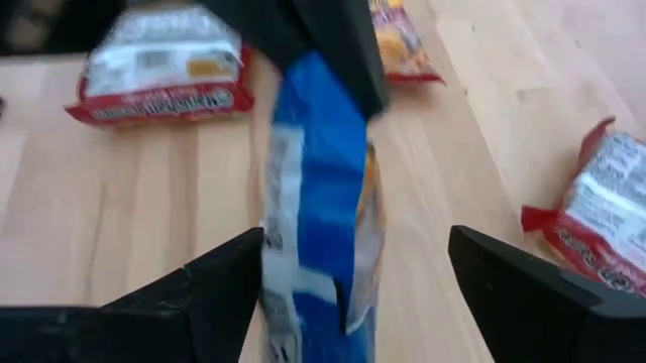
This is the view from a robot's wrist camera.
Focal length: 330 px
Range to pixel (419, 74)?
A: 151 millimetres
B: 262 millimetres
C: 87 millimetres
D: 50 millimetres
B

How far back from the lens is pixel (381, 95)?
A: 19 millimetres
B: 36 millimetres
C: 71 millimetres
C

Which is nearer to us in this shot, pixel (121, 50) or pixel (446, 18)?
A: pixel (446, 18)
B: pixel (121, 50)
B

